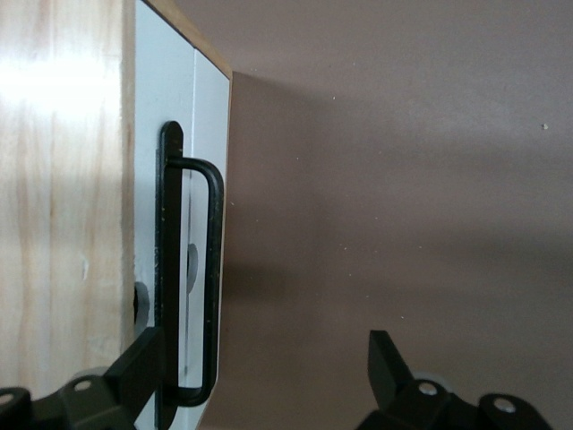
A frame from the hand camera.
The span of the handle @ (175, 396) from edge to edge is 4 cm.
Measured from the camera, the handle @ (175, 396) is 22 cm away.
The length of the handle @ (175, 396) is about 16 cm.
